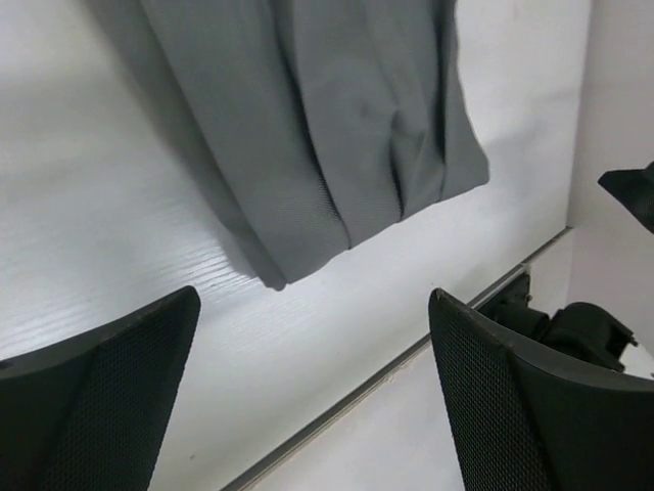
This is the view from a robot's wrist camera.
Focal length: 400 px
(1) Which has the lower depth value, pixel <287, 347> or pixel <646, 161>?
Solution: Pixel <287, 347> sits closer.
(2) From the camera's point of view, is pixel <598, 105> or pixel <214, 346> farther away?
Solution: Pixel <598, 105> is the more distant one.
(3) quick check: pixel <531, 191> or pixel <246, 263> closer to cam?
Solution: Pixel <246, 263>, it seems.
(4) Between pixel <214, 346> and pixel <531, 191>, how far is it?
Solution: Looks like 497 millimeters.
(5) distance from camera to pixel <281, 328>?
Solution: Its depth is about 310 millimeters.
